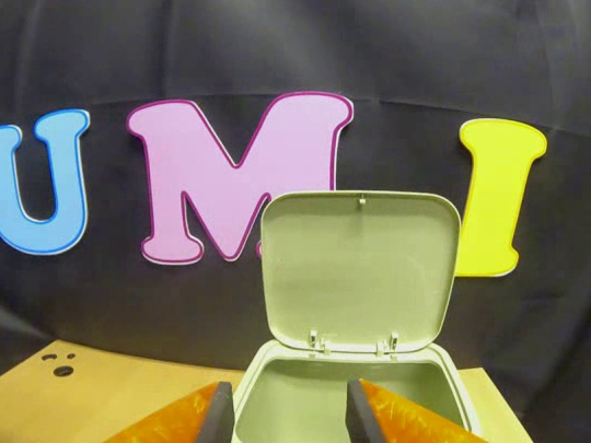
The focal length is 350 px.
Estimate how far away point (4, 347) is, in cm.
69.3
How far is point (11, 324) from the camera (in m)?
0.709
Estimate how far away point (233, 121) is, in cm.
49.0
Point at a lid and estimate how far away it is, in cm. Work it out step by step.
Pixel: (359, 246)
Opposite edges: (263, 272), (453, 272)
Span in the image = 453 − 263 = 190 px
Physical span ≈ 19.2 cm
Depth = focal length × physical span / span in the image = 350 × 19.2 / 190 = 35.4 cm
